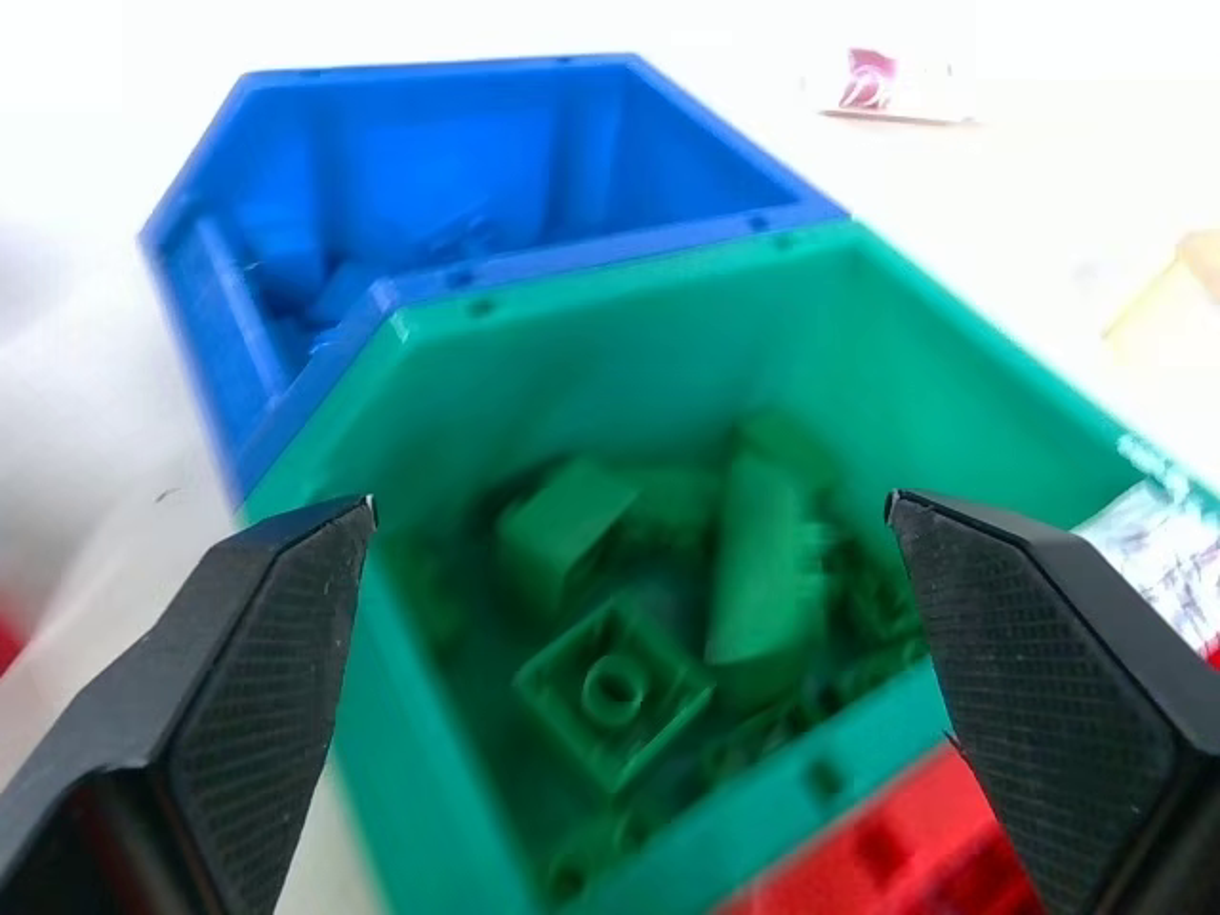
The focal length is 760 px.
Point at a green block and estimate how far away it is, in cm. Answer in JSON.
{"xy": [612, 687], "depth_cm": 16.7}
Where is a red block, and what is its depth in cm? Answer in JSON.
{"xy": [925, 849], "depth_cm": 10.2}
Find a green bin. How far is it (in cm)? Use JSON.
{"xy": [967, 414], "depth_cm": 19.5}
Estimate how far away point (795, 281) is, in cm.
20.3
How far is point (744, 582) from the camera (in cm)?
18.9
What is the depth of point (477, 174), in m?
0.265
